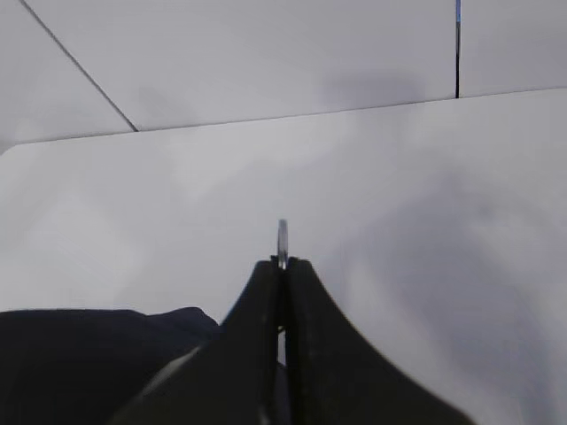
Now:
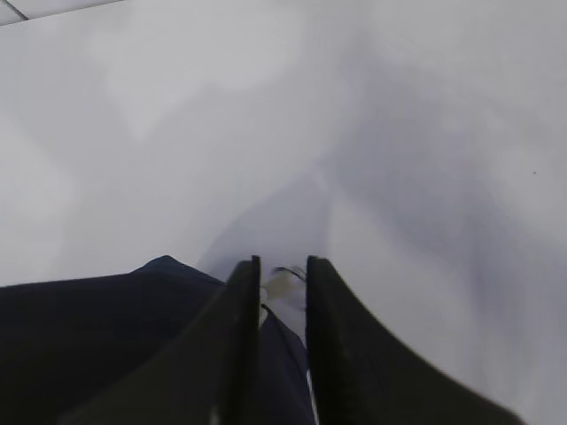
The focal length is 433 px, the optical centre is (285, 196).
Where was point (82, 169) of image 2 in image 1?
[165, 258]
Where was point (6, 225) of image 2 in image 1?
[92, 301]
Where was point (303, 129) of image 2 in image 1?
[360, 241]
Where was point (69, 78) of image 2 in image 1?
[163, 180]
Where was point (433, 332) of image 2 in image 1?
out of view
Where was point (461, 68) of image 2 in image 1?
[501, 203]
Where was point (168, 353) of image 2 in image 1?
on the gripper
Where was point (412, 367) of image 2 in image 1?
on the gripper
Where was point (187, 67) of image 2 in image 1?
[263, 180]
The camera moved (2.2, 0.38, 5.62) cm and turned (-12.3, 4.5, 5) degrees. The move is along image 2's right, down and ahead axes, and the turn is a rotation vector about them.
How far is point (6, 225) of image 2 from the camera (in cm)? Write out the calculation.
Match in image 1: (92, 301)
Lens distortion: small
Corrected for the turn = (92, 301) rotated by (12.3, -4.5, -5) degrees = (63, 226)
Parallax in x = 63 - 6 = 57 px
Pixels from centre = 63 - 285 = -222 px
Depth = (focal length * move right - pixels from centre * move ahead) / parallax = (433 * 2.2 - (-222) * 5.62) / 57 = (952.6 - (-1247.64)) / 57 = 2200.24 / 57 = 38.6 cm
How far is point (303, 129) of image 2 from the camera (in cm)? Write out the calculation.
Match in image 1: (360, 241)
Lens distortion: small
Corrected for the turn = (360, 241) rotated by (12.3, -4.5, -5) degrees = (325, 143)
Parallax in x = 325 - 303 = 22 px
Pixels from centre = 325 - 285 = 40 px
Depth = (focal length * move right - pixels from centre * move ahead) / parallax = (433 * 2.2 - 40 * 5.62) / 22 = (952.6 - 224.8) / 22 = 727.8 / 22 = 33.1 cm
